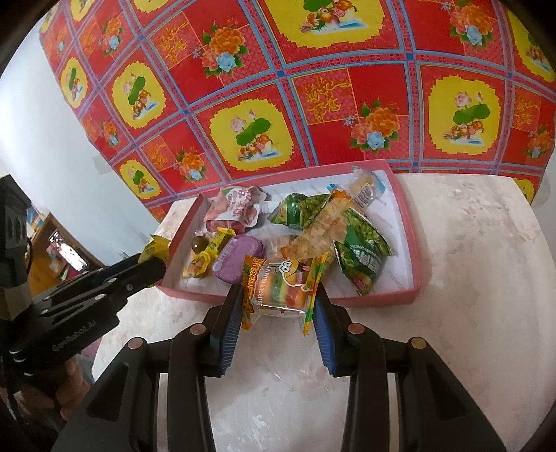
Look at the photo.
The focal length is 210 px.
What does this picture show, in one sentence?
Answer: A black gripper holds a small clear packet in front of a red-rimmed tray of assorted wrapped items, with a colourful patterned covering behind it.
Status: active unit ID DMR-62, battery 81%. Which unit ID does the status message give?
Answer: DMR-62
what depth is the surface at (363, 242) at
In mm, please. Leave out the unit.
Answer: 168
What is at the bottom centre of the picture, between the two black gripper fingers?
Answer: It is a small, shiny packet with orange-brown contents.
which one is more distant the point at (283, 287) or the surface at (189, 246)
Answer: surface at (189, 246)
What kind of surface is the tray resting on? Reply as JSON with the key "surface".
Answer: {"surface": "whitish tabletop"}
